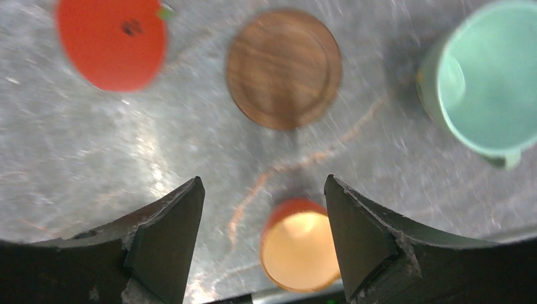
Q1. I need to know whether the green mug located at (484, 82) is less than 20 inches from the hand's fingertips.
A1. Yes.

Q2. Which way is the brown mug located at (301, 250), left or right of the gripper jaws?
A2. Right for the brown mug located at (301, 250).

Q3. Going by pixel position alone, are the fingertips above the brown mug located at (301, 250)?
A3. Yes.

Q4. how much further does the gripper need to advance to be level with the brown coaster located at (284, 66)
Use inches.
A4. About 4 inches, forward only.

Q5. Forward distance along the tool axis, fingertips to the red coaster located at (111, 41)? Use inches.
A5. I'd say 4 inches.

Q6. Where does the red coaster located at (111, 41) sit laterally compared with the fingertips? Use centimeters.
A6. Roughly 11 centimeters left for the red coaster located at (111, 41).

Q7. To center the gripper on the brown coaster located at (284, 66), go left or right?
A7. Right!

